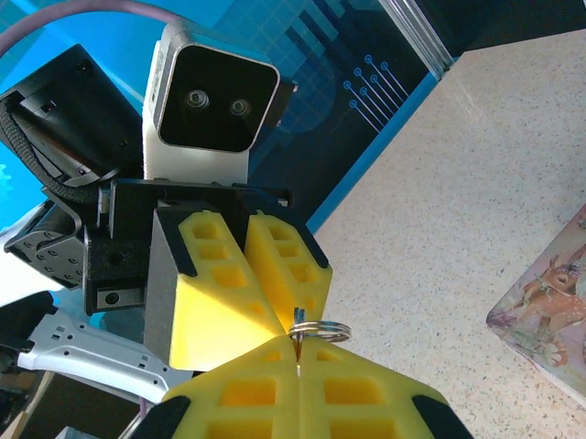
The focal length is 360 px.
Operator: What's the range from the camera to the point at (519,40)?
Robot: 0.649 metres
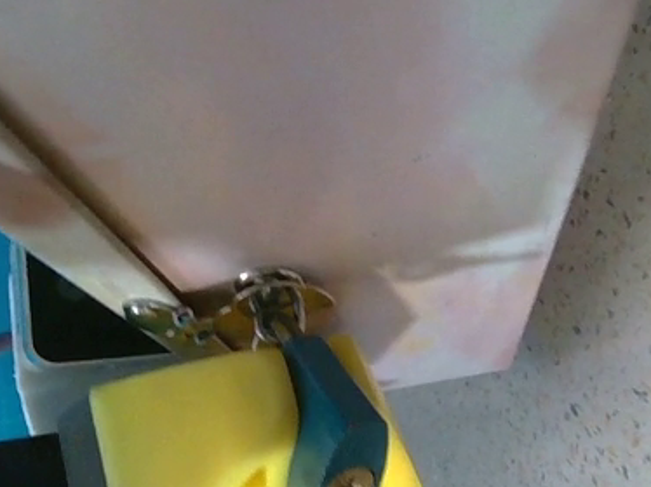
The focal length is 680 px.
Operator: What's the range from the camera to the point at (543,176)?
Robot: 0.100 metres
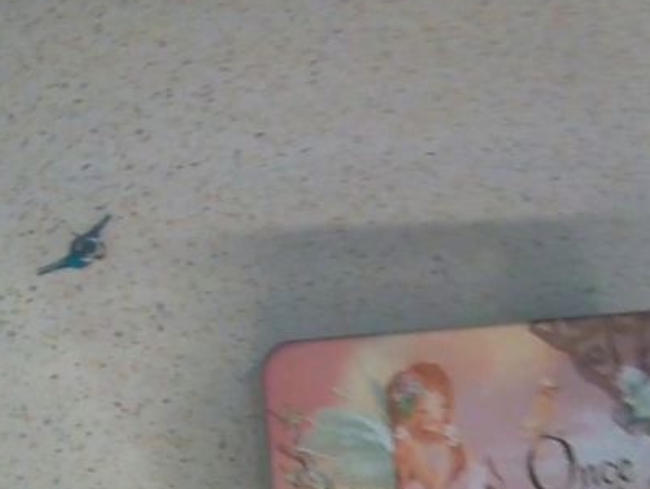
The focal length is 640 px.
Operator: What's the range from the camera to the point at (69,215)?
Robot: 0.363 metres
